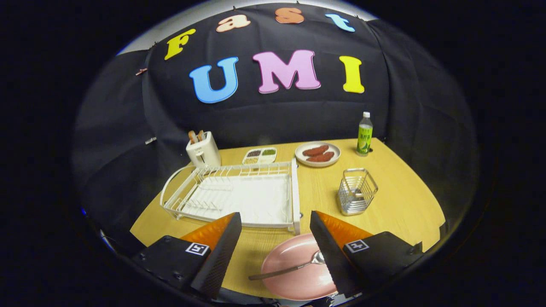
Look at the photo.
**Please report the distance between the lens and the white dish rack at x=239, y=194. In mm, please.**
I'd estimate 442 mm.

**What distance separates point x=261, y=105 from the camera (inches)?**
About 27.6 in from the camera.

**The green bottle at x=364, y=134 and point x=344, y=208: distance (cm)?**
My estimate is 37.2 cm.

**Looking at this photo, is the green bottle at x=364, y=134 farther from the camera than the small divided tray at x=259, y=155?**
no

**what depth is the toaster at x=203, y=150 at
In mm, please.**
Approximately 529 mm.

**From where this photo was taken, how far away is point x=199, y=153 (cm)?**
The camera is 51.9 cm from point x=199, y=153.

